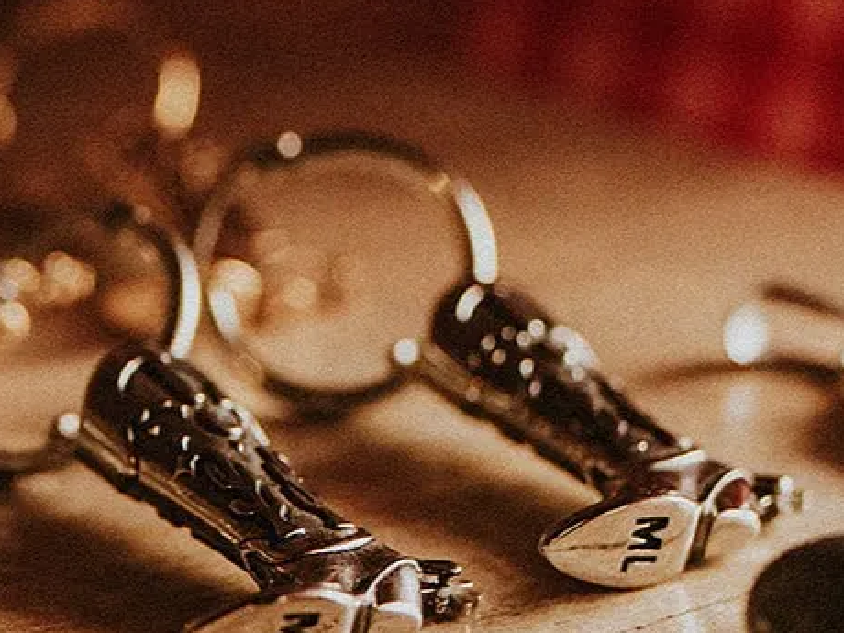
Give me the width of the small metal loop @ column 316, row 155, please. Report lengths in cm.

2.0 cm

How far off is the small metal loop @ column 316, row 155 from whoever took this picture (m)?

0.258 m

